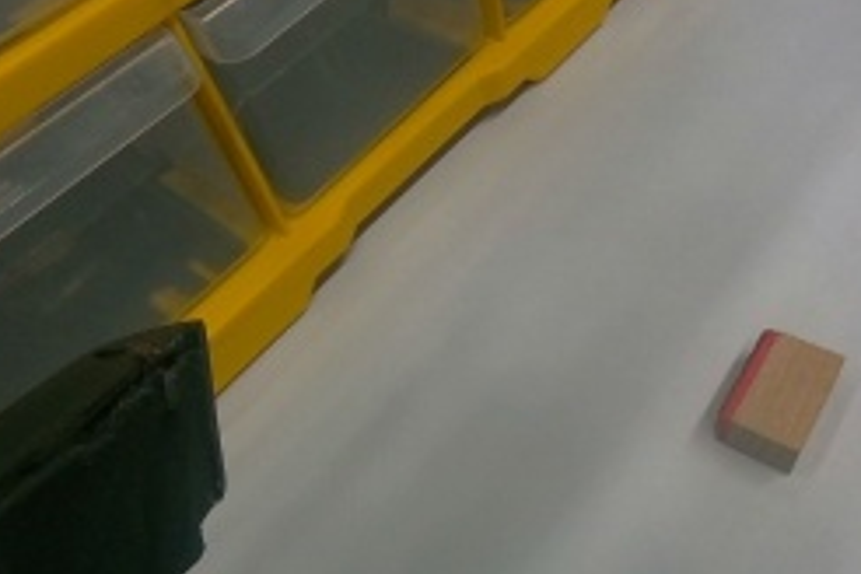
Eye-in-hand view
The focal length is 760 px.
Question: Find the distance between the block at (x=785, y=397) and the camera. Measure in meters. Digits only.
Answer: 0.215

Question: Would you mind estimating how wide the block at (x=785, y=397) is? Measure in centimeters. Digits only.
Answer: 2.7

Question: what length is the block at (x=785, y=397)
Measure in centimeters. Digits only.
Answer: 3.8

